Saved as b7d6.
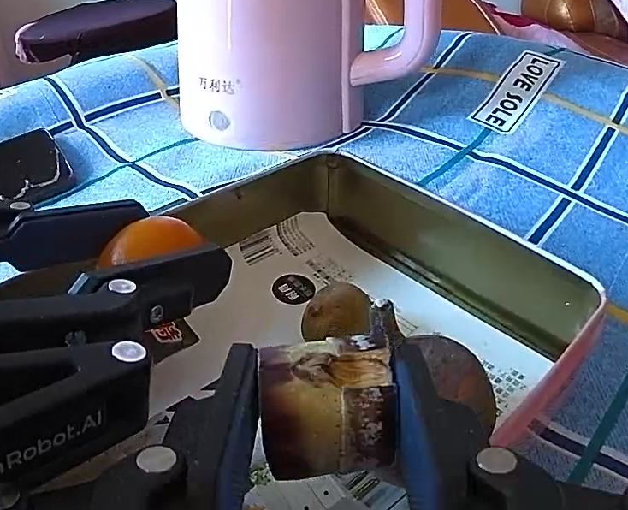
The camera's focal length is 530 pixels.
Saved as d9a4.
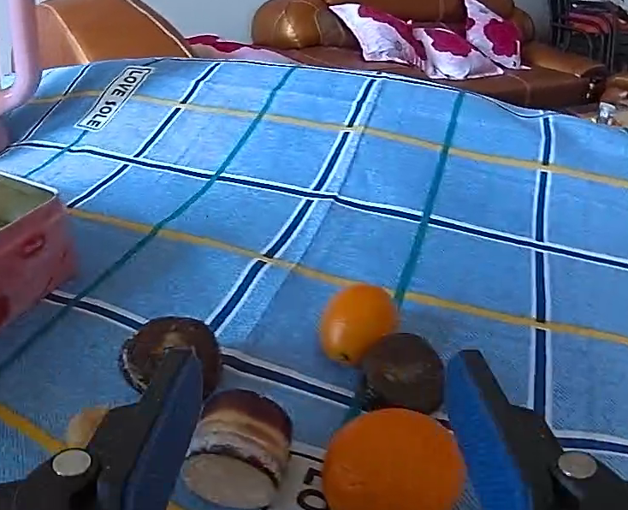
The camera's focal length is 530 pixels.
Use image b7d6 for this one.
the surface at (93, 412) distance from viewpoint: 8.6 cm
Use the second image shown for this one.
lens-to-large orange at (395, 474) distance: 15.1 cm
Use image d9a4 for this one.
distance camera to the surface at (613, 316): 26.0 cm
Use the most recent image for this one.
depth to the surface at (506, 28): 282.7 cm
